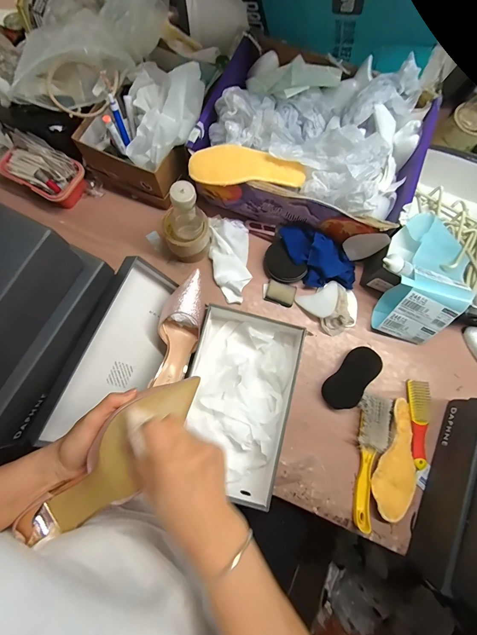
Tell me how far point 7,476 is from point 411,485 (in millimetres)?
612

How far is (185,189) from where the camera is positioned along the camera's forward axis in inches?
18.41

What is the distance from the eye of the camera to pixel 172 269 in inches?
25.28

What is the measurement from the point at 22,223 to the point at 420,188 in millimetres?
779

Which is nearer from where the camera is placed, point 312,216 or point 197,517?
point 197,517

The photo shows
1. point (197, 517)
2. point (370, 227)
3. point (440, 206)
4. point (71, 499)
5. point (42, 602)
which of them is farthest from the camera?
point (440, 206)

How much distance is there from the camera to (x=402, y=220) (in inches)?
19.90

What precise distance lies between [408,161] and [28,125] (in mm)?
741

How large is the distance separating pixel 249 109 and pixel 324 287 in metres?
0.352

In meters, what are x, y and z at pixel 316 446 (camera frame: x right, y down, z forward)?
(0.147, 0.243, 0.562)

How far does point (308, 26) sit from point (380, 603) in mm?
1340

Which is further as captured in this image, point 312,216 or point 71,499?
point 312,216

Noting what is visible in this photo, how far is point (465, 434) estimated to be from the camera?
0.522 metres

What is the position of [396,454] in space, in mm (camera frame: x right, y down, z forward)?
(290, 251, 548)

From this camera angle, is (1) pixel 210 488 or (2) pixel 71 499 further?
(2) pixel 71 499

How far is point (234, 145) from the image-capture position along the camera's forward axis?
53.8cm

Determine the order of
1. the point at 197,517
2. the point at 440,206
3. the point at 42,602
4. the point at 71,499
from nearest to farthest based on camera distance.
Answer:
the point at 42,602
the point at 197,517
the point at 71,499
the point at 440,206

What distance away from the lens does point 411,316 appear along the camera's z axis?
0.563 metres

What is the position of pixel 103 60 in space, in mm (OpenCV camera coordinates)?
(-247, -471, 547)

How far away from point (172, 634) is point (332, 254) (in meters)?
0.565

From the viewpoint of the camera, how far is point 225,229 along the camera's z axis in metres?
0.611

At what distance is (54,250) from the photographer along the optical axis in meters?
0.371

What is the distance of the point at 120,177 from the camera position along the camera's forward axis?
62.6cm
